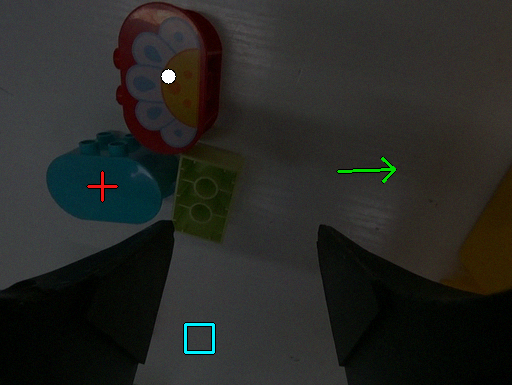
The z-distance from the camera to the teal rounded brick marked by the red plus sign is 162 millimeters.
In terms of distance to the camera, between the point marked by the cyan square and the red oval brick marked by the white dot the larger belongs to the point marked by the cyan square.
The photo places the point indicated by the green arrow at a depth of 174 millimeters.
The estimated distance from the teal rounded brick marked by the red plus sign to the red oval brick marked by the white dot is 68 millimeters.
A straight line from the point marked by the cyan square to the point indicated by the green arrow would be 194 millimeters long.
